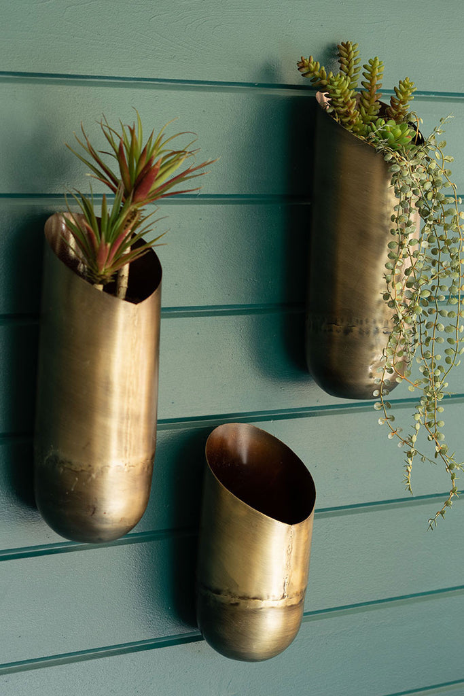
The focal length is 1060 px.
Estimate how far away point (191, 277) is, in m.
1.102
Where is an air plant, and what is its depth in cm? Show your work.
Location: (130, 196)
Opposite edges: (91, 281), (166, 124)
Size in the image = sqrt((166 - 91)^2 + (281 - 124)^2) = 174 px
True size ≈ 16.0 cm
Depth = focal length * true size / size in the image = 1060 * 16.0 / 174 = 97.5 cm
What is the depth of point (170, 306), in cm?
110.1
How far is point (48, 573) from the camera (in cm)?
108.9
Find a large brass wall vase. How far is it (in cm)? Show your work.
Location: (96, 396)
Opposite edges: (62, 221), (93, 541)
Size in the image = sqrt((93 - 62)^2 + (541 - 221)^2) = 321 px
True size ≈ 30.0 cm
Depth = focal length * true size / size in the image = 1060 * 30.0 / 321 = 99.1 cm
